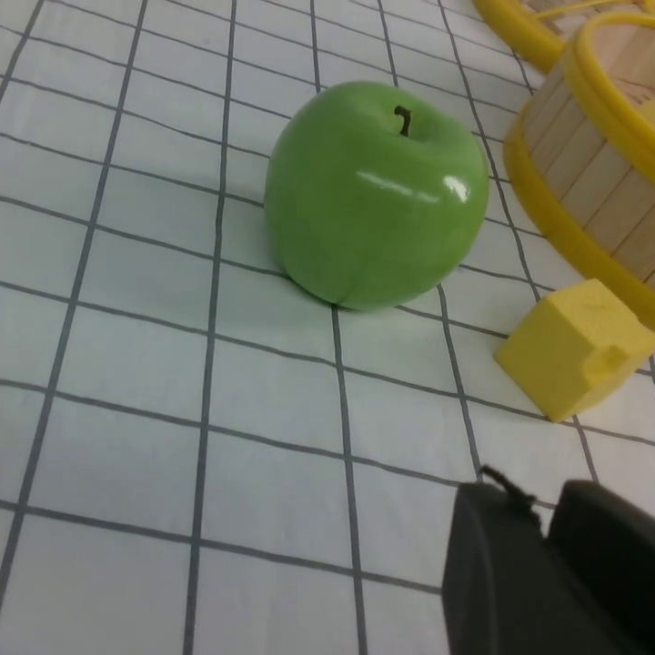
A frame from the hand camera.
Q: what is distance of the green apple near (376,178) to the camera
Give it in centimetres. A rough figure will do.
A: 26 centimeters
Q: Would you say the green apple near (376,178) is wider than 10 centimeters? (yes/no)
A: No
